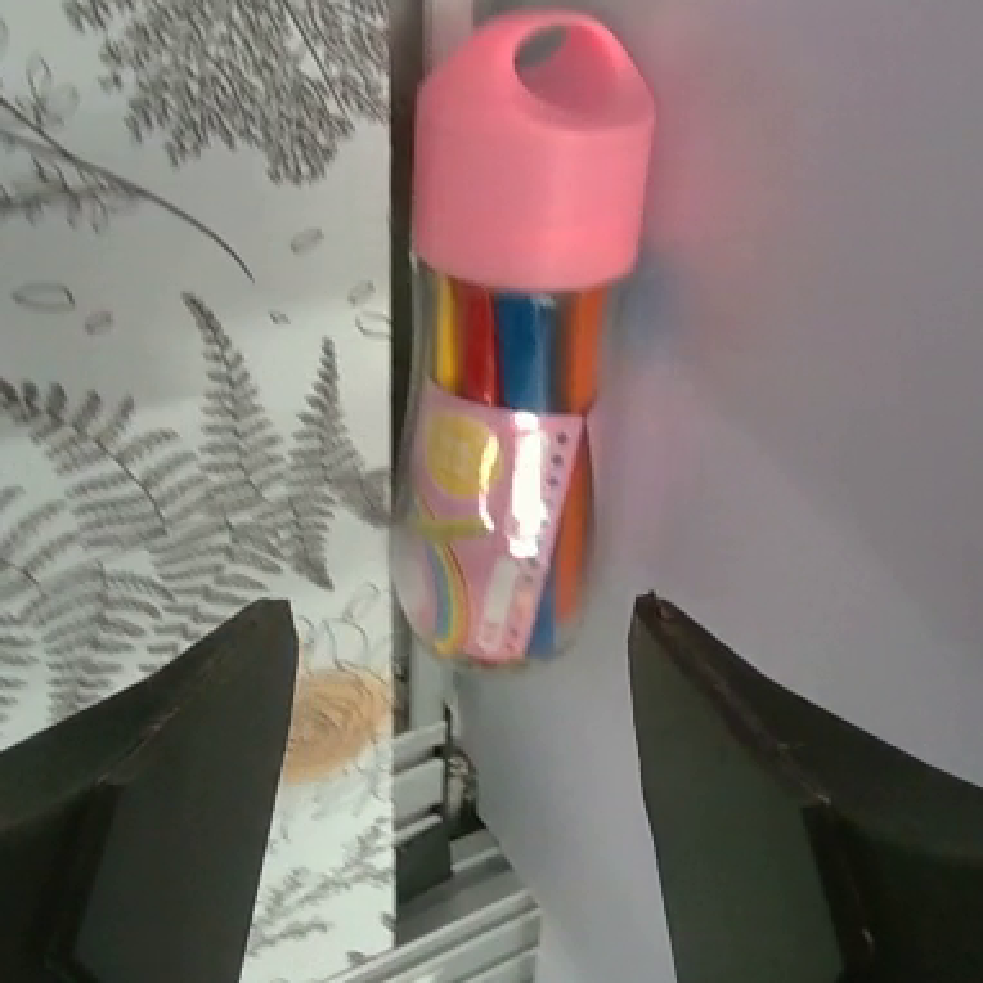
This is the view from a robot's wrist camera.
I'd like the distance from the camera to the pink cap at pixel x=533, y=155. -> around 164 millimetres
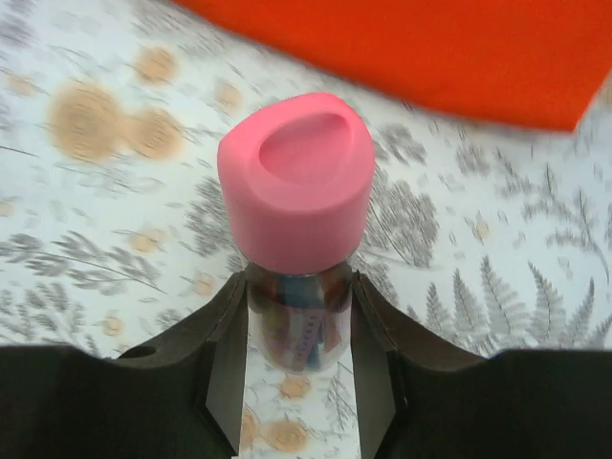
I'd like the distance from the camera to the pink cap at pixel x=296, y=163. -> around 93 millimetres
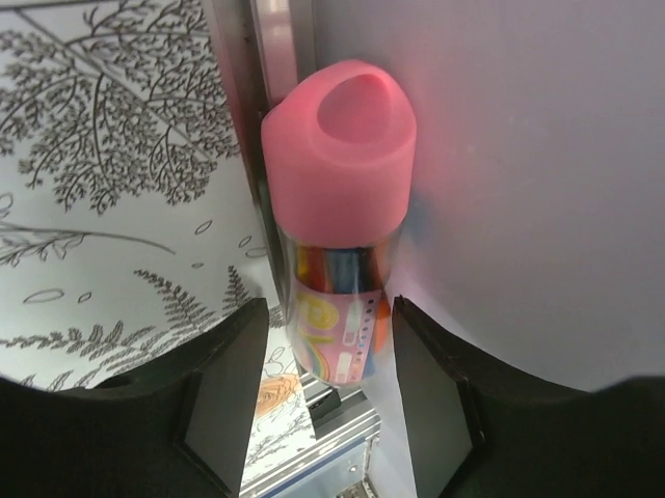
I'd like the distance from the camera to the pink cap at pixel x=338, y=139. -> around 97 millimetres
